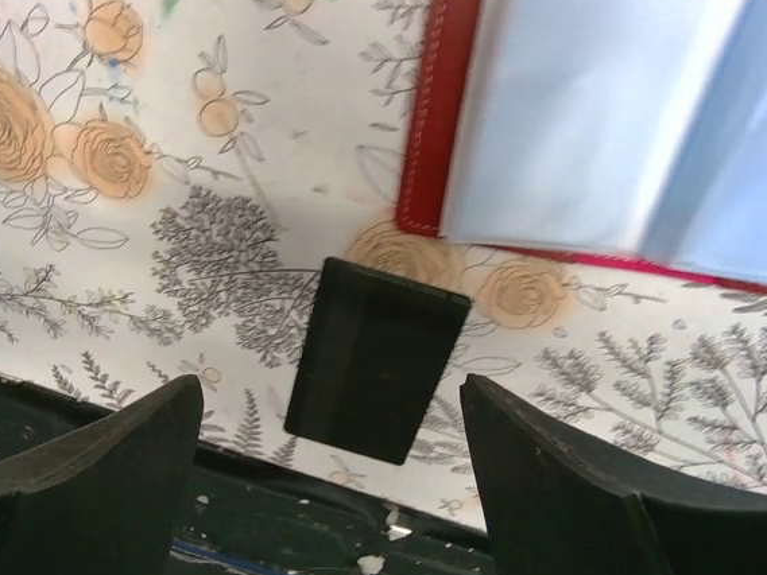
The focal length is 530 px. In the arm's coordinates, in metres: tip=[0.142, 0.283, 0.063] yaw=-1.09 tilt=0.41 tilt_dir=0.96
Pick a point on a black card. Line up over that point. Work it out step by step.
Black card: pixel (382, 335)
Going straight down, the gripper lands at: (359, 310)
Error right in the image ≈ 0.010 m
Error up in the image ≈ -0.010 m
Image right, in the arm's axes = (cos(yaw), sin(yaw)) = (cos(-1.09), sin(-1.09)) = (0.462, -0.887)
Image up, in the arm's axes = (-sin(yaw), cos(yaw)) = (0.887, 0.462)
Move = error right × image right + error up × image up = 0.010 × (0.462, -0.887) + (-0.010) × (0.887, 0.462) = (-0.004, -0.013) m
Goal = tip + move = (0.142, 0.283) + (-0.004, -0.013) = (0.138, 0.270) m
Distance to move = √((-0.004)² + (-0.013)²) = 0.014 m
Lined up before the move (within 0.02 m)? 0.014 < 0.02, so yes
